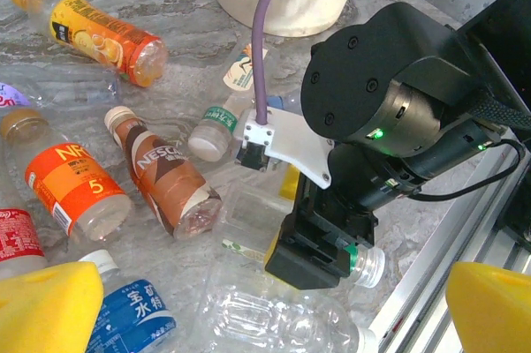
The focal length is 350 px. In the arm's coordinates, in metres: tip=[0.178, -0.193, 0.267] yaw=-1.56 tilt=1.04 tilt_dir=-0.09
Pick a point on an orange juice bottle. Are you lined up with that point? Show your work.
Orange juice bottle: at (96, 32)
Going straight down, the gripper lands at: (224, 349)
Error right in the image ≈ -0.173 m
Error up in the image ≈ 0.308 m
Image right, in the arm's axes = (cos(yaw), sin(yaw)) = (cos(-1.56), sin(-1.56)) = (0.011, -1.000)
Image up, in the arm's axes = (-sin(yaw), cos(yaw)) = (1.000, 0.011)
Move = error right · image right + error up · image up = -0.173 · (0.011, -1.000) + 0.308 · (1.000, 0.011) = (0.306, 0.176) m
Target = tip + move = (0.178, -0.193) + (0.306, 0.176) = (0.484, -0.017) m
Distance to move = √(0.306² + 0.176²) = 0.353 m
Lined up (within 0.02 m)? 0.353 ≥ 0.02, so no
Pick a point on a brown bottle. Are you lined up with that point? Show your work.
Brown bottle: at (163, 185)
Going straight down, the gripper lands at: (224, 349)
Error right in the image ≈ -0.067 m
Error up in the image ≈ 0.122 m
Image right, in the arm's axes = (cos(yaw), sin(yaw)) = (cos(-1.56), sin(-1.56)) = (0.011, -1.000)
Image up, in the arm's axes = (-sin(yaw), cos(yaw)) = (1.000, 0.011)
Move = error right · image right + error up · image up = -0.067 · (0.011, -1.000) + 0.122 · (1.000, 0.011) = (0.121, 0.068) m
Target = tip + move = (0.178, -0.193) + (0.121, 0.068) = (0.299, -0.125) m
Distance to move = √(0.121² + 0.068²) = 0.139 m
Lined up (within 0.02 m)? 0.139 ≥ 0.02, so no
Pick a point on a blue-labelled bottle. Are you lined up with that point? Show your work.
Blue-labelled bottle: at (132, 322)
Going straight down, the gripper lands at: (224, 349)
Error right in the image ≈ -0.071 m
Error up in the image ≈ 0.011 m
Image right, in the arm's axes = (cos(yaw), sin(yaw)) = (cos(-1.56), sin(-1.56)) = (0.011, -1.000)
Image up, in the arm's axes = (-sin(yaw), cos(yaw)) = (1.000, 0.011)
Move = error right · image right + error up · image up = -0.071 · (0.011, -1.000) + 0.011 · (1.000, 0.011) = (0.010, 0.071) m
Target = tip + move = (0.178, -0.193) + (0.010, 0.071) = (0.188, -0.122) m
Distance to move = √(0.010² + 0.071²) = 0.072 m
Lined up (within 0.02 m)? 0.072 ≥ 0.02, so no
